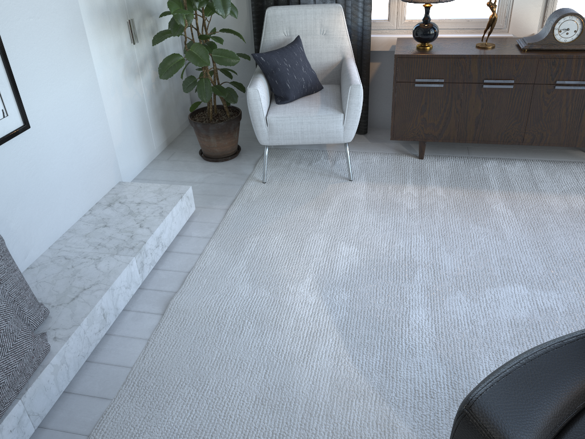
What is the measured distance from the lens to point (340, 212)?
8.03 ft

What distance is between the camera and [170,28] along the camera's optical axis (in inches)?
103

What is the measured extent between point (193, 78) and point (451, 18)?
153cm

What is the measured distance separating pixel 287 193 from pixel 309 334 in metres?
1.02

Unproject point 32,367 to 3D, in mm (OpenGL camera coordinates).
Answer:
(-749, -485, -1457)

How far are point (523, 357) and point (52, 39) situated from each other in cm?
196

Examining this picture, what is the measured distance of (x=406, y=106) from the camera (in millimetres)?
2743

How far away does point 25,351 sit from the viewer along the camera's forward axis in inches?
56.7

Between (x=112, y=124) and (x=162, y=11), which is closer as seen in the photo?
(x=112, y=124)

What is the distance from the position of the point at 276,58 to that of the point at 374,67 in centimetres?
79

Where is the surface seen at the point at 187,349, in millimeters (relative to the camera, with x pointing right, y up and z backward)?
(-362, -515, -1736)

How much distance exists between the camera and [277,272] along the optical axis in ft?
6.80

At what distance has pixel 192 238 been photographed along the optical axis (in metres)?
2.34

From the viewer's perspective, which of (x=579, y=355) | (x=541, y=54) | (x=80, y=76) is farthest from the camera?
(x=541, y=54)

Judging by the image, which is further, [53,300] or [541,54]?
[541,54]

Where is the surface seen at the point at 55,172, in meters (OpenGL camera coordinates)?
(-0.97, 0.11, -2.06)

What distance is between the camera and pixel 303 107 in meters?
2.63

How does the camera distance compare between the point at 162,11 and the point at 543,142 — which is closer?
the point at 543,142

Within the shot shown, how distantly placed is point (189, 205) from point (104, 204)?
39cm

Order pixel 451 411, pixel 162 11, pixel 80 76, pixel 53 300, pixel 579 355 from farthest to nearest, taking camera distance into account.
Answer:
pixel 162 11 > pixel 80 76 > pixel 53 300 > pixel 451 411 > pixel 579 355

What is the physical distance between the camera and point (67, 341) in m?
1.59

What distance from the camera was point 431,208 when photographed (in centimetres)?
244

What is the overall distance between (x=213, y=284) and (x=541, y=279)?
1.27 m
